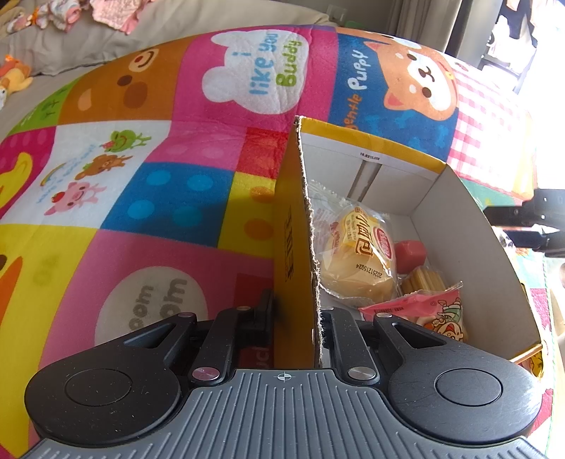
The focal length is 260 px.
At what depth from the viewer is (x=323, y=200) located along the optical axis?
0.651 ft

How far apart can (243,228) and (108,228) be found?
11.0 cm

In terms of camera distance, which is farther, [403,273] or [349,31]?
[349,31]

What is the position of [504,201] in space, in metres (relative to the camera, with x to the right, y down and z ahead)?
(0.397, -0.058, 0.354)

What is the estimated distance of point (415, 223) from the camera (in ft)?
0.789

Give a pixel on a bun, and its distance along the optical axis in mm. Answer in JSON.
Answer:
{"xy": [357, 261], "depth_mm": 161}

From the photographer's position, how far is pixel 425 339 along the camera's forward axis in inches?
2.92

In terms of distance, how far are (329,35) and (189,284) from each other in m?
0.366

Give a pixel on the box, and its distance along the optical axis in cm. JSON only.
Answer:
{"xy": [459, 219], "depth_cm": 18.3}

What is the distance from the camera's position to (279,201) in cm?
18.6

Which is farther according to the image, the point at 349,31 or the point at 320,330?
the point at 349,31

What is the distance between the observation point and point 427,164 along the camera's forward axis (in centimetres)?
20.7

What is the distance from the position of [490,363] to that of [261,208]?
0.643ft

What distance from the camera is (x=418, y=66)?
0.969 feet

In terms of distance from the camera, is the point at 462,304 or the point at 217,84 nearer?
the point at 462,304

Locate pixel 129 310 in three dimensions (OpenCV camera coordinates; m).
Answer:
(-0.096, 0.047, 0.138)

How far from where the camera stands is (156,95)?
0.274 m

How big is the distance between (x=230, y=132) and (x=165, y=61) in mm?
139

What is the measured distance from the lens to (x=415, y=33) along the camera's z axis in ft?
1.739
